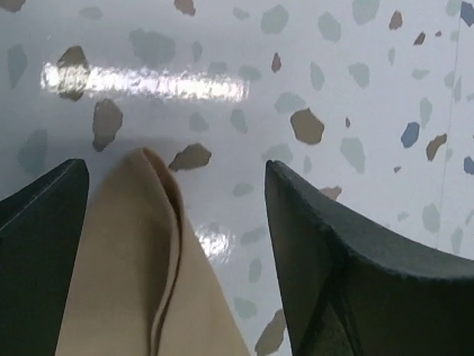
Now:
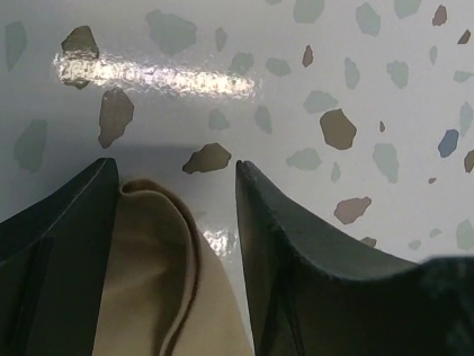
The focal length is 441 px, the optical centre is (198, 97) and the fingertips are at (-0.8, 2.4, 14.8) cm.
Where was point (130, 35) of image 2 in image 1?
[116, 52]
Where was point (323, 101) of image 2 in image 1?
[292, 102]
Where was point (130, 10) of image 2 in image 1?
[115, 30]
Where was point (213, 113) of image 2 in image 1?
[193, 117]
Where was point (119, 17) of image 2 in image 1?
[107, 37]
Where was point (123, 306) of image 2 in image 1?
[115, 288]
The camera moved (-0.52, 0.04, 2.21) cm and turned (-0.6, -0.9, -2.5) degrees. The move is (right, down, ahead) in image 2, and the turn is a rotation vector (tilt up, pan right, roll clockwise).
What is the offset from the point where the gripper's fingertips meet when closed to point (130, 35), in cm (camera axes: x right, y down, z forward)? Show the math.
Same point in image 1: (116, 52)
Lens distortion: small
Corrected for the turn = (116, 52) rotated by (0.6, 0.9, 2.5) degrees = (125, 44)
Disparity in y = 44 − 35 = 9 px, too small to triangulate
Depth ≈ 15.2 cm
Right of the camera = (x − centre x) × depth / focal length = (130 − 198) × 15.2 / 441 = -2.3 cm
Down from the camera = (y − centre y) × depth / focal length = (35 − 97) × 15.2 / 441 = -2.1 cm
Offset = (right, down, depth) − fingertips = (-2.3, -2.1, 15.2) − (-0.8, 2.4, 14.8) = (-1.5, -4.5, 0.4) cm
If I closed now, would that point be between the fingertips? no
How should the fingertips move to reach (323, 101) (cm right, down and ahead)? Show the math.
Same point in image 1: (292, 102)
Lens distortion: small
Corrected for the turn = (292, 102) rotated by (0.6, 0.9, 2.5) degrees = (299, 102)
Disparity in x = 299 − 323 = -24 px
Pixels from centre = 299 − 198 = 101 px
Depth = (focal length × move right − pixels from centre × move ahead) / disparity = (441 × (-0.52) − 101 × 2.21) / (-24) = (-229.32 − 223.21) / (-24) = -452.53 / (-24) = 18.9 cm
Right of the camera = (x − centre x) × depth / focal length = (323 − 198) × 18.9 / 441 = 5.4 cm
Down from the camera = (y − centre y) × depth / focal length = (101 − 97) × 18.9 / 441 = 0.2 cm
Offset = (right, down, depth) − fingertips = (5.4, 0.2, 18.9) − (-0.8, 2.4, 14.8) = (6.2, -2.2, 4.1) cm
If I closed now, would that point be between the fingertips? no
